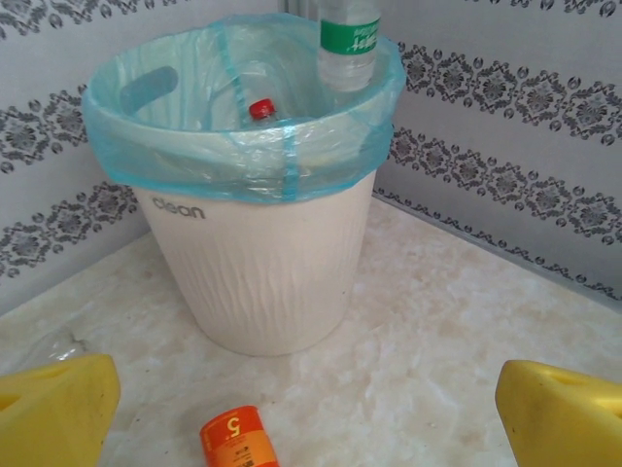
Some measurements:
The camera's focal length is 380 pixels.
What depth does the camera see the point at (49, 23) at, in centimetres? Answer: about 42.4 cm
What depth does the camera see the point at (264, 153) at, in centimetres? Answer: about 24.3 cm
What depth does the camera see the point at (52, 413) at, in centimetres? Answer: about 7.1 cm
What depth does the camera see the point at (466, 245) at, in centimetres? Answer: about 58.4 cm
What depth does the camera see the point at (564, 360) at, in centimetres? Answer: about 43.8 cm
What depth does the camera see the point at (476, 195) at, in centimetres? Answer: about 62.2 cm
